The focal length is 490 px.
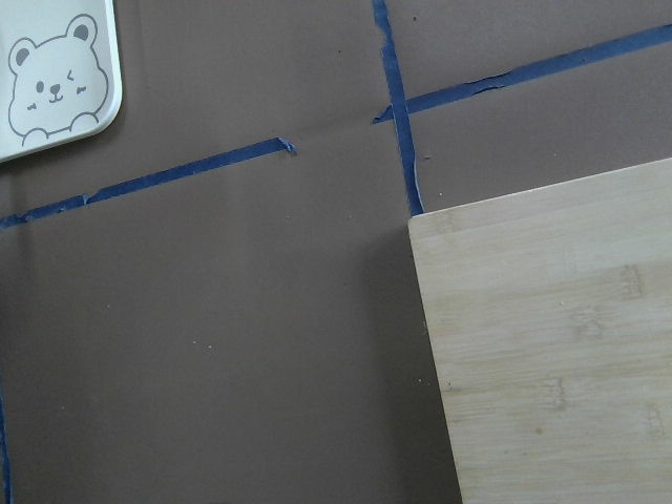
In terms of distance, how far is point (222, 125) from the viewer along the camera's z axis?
37.2 centimetres

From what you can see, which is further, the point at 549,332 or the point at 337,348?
the point at 337,348

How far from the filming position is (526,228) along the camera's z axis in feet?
0.942

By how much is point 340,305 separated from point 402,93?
0.151 m

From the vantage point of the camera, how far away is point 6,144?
43.5 centimetres

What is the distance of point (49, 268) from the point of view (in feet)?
1.378

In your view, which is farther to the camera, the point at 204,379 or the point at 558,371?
the point at 204,379

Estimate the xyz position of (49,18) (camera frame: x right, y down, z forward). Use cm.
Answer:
(-25.4, -20.5, 42.7)

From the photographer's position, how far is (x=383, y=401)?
12.85 inches

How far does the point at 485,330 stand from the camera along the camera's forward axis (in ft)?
0.955

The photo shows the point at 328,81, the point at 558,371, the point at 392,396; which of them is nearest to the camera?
the point at 558,371

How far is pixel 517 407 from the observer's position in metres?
0.284

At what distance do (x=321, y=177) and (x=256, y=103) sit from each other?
78 millimetres

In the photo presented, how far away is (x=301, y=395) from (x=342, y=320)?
0.062m

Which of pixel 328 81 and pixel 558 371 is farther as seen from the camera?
pixel 328 81

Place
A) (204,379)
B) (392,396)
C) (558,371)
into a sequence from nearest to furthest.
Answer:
1. (558,371)
2. (392,396)
3. (204,379)

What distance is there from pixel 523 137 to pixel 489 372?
0.147 meters

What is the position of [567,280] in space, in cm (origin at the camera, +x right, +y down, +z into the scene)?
(13.2, 1.8, 27.9)

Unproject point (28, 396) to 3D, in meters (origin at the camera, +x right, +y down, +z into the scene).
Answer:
(-0.269, 0.128, 0.422)

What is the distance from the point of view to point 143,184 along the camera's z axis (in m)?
0.393

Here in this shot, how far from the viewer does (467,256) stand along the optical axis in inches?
11.66

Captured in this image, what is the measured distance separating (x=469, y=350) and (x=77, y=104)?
0.373 metres

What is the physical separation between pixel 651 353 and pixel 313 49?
289mm
